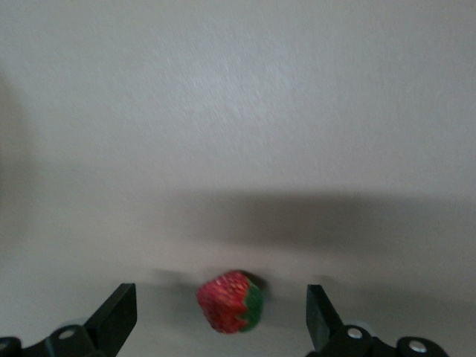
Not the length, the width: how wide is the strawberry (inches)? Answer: approx. 1.3 inches
